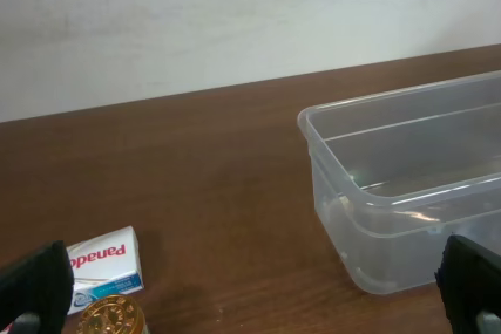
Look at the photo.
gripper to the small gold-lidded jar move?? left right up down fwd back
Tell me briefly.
8.4 centimeters left, 12.6 centimeters down and 7.8 centimeters forward in the gripper frame.
